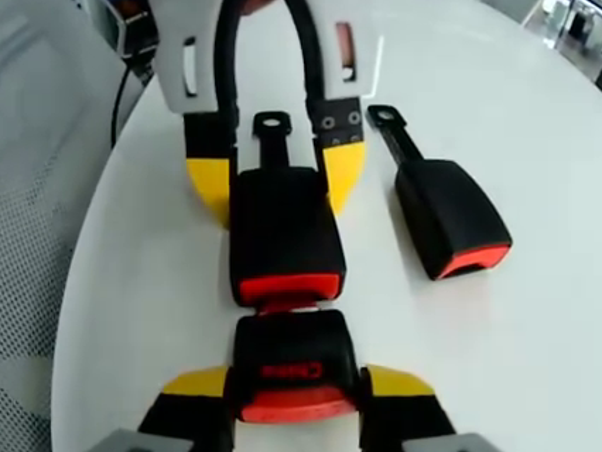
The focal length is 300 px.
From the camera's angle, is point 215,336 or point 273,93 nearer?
point 215,336

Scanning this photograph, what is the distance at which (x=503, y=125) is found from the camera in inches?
9.72

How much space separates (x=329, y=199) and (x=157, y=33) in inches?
4.45

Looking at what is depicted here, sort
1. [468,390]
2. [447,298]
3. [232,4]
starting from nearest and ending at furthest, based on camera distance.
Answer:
[232,4] < [468,390] < [447,298]

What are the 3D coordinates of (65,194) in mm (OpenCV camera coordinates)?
(-177, -26, 174)

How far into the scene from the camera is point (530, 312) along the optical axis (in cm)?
13.8

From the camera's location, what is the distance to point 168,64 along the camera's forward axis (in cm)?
10.3

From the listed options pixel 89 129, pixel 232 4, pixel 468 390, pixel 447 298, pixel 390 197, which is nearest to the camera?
pixel 232 4

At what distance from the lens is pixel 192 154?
0.128 m

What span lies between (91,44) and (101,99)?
0.064 meters

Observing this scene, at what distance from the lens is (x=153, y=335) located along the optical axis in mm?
127

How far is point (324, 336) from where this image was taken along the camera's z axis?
112 millimetres

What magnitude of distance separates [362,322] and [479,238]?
7.3 cm

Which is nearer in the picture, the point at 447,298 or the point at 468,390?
the point at 468,390

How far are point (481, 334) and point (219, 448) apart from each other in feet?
0.455

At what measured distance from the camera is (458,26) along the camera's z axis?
0.467 metres

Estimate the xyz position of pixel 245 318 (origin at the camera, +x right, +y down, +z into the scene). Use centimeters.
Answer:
(-2.3, 3.8, 11.8)

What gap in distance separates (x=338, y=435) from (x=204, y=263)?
0.355 ft

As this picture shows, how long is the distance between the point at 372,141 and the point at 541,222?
15.1 centimetres

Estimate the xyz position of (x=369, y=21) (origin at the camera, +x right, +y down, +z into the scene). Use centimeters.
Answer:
(2.9, -8.3, 9.9)

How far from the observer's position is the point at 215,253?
0.506ft

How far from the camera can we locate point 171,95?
0.365 feet

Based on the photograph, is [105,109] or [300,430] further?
[105,109]
